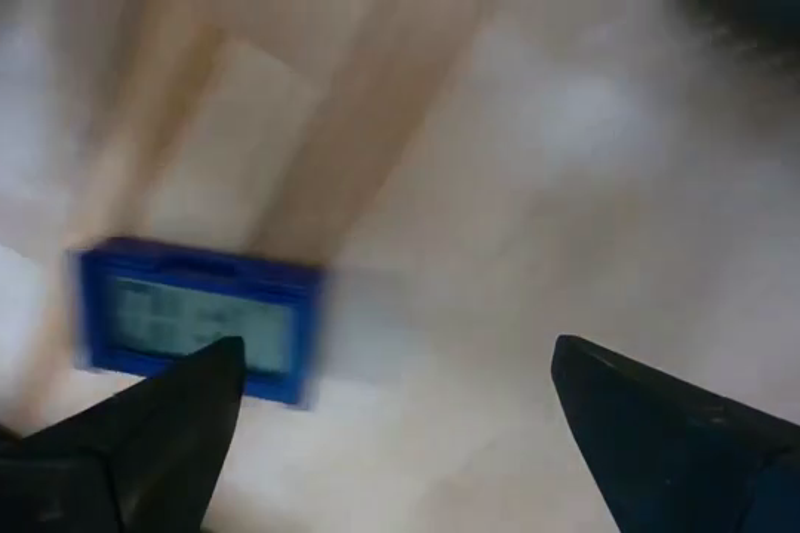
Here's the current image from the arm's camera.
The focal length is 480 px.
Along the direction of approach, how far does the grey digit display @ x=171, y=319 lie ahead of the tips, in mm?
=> 13 millimetres
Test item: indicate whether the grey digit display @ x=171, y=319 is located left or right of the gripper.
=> left
